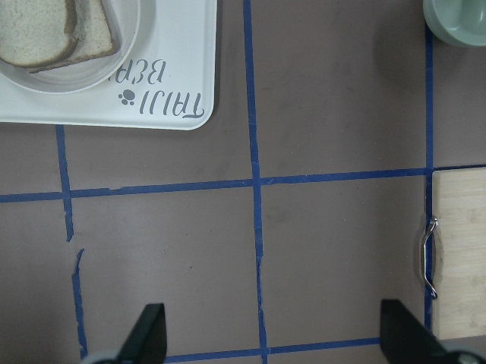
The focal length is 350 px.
Q1. After a 36 cm push forward along its pointing axis, is the end effector still shy of the bread at pixel (38, 38)? Write 1 for yes and 0 for no.
A1. 0

Q2. Is the plate at pixel (81, 76) left or right of the robot hand? Reply in plain English.
A2. To center on the plate at pixel (81, 76), the arm must translate left.

Q3. How far left/right must the TCP travel to sit in line with the bread at pixel (38, 38)? (in centimetres) Round it. Reply in plain English.
A3. Relative to the jaws, the side-to-side position of the bread at pixel (38, 38) is 25 cm left.

Q4. To get my fingers lined up with the wooden cutting board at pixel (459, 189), which way and how far do I move sideways? (in centimetres) Round it. Reply in plain English.
A4. To be in line with the wooden cutting board, the fingertips should slide 27 cm right.

Q5. To have my jaws aim straight at the bread at pixel (38, 38), which way in my camera view: up or down? Reply in plain English.
A5. For pointing at the bread at pixel (38, 38), the required shift in the wrist image is up.

